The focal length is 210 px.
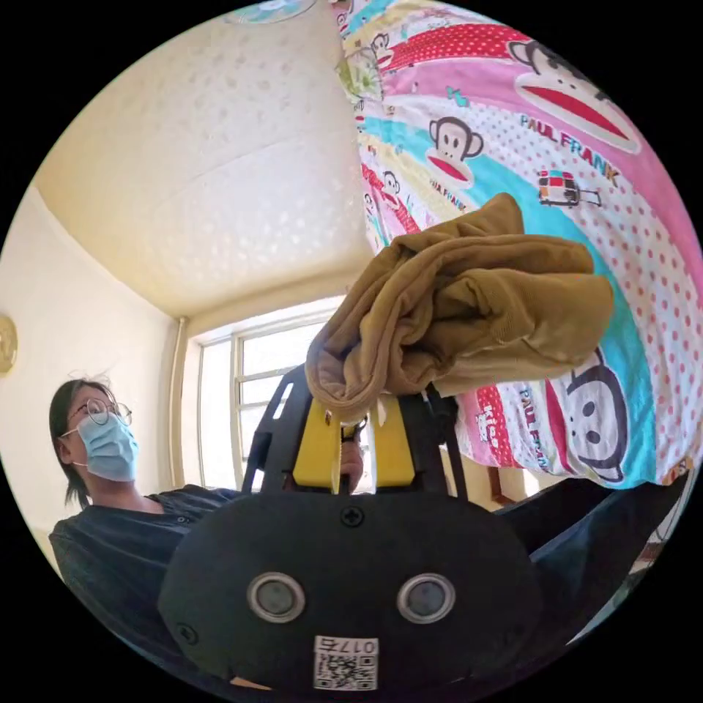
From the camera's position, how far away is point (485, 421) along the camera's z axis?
46.3 centimetres

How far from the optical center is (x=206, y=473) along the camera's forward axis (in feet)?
5.588

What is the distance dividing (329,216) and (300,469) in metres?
1.659

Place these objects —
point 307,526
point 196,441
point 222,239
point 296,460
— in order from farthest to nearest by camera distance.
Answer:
point 196,441, point 222,239, point 296,460, point 307,526

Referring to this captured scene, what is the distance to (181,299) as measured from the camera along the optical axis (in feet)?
5.447

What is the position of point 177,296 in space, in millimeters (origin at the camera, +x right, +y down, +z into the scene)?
(-1811, -624, 1609)

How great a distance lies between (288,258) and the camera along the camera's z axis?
161.4 cm

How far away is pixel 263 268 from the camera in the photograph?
1.655 meters

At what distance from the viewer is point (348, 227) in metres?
1.431

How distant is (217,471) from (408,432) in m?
2.490

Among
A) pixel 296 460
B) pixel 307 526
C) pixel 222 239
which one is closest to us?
pixel 307 526

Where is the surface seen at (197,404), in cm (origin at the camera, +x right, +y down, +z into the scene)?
(-175.3, 52.7, 189.5)

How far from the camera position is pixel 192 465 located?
61.53 inches

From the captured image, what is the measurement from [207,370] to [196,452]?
954mm

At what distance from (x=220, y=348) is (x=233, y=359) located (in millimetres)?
355

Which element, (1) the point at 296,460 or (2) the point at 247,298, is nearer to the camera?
(1) the point at 296,460

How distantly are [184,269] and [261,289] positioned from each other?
79.5 centimetres

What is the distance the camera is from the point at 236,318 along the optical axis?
6.316 ft

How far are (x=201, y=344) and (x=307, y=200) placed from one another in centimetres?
202.1

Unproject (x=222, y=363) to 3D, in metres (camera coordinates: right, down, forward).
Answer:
(-1.510, 0.069, 2.098)

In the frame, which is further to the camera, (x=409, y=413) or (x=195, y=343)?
(x=195, y=343)

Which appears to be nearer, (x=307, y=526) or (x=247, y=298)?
(x=307, y=526)

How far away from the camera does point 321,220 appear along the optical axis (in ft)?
4.383
